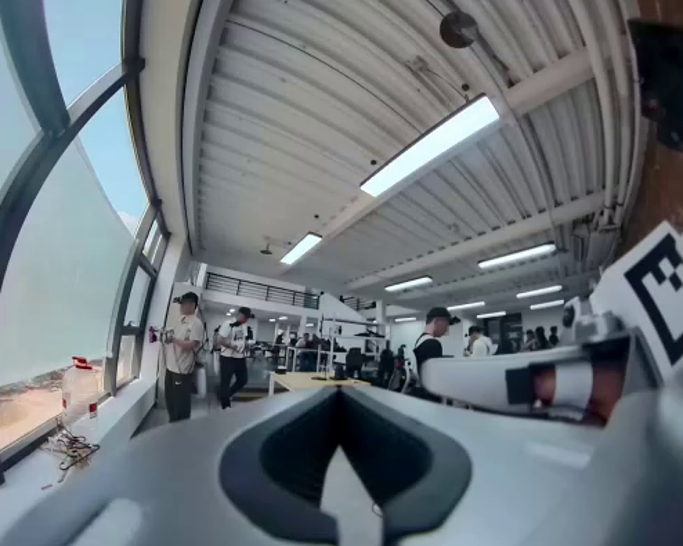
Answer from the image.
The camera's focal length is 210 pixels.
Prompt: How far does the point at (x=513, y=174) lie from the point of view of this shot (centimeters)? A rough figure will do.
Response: Close to 172 cm.

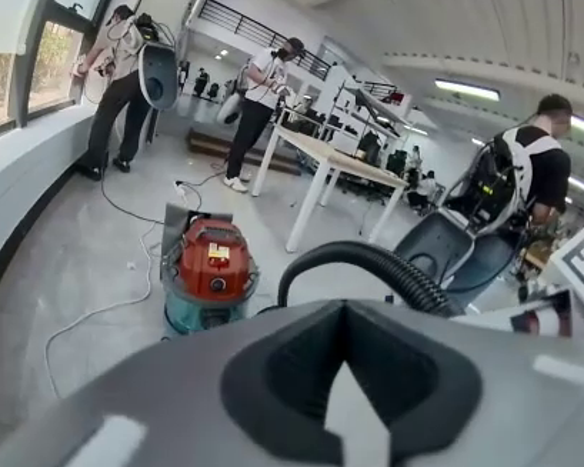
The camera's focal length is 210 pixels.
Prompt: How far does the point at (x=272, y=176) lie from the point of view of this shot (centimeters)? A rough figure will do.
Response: Close to 297 cm.

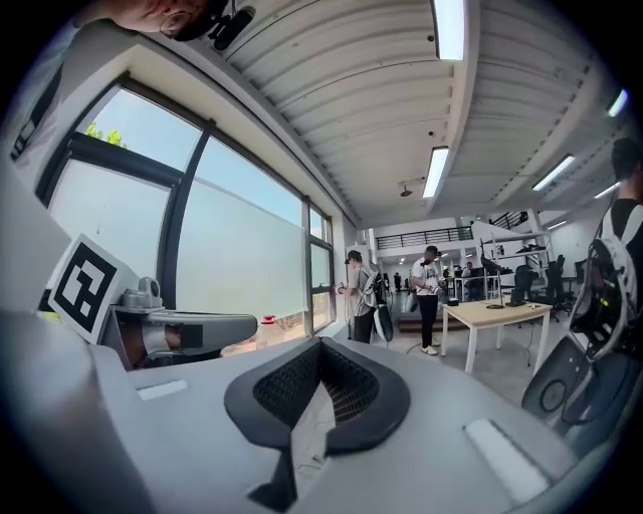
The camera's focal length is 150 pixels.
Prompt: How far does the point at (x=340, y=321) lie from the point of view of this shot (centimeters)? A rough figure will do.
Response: Close to 283 cm.

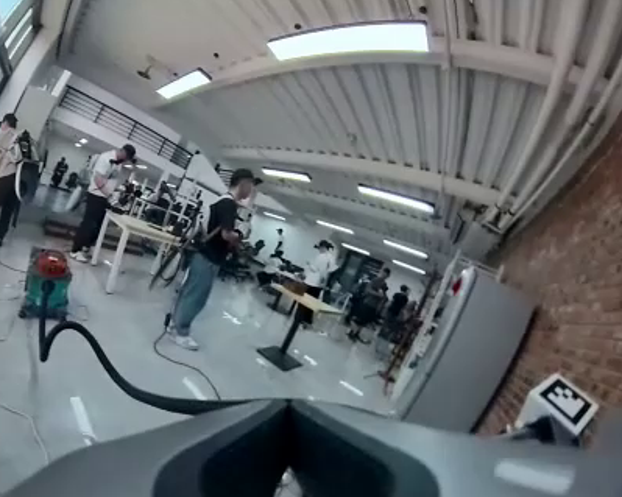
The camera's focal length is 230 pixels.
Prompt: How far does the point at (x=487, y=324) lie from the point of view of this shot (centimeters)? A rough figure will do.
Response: Close to 140 cm.

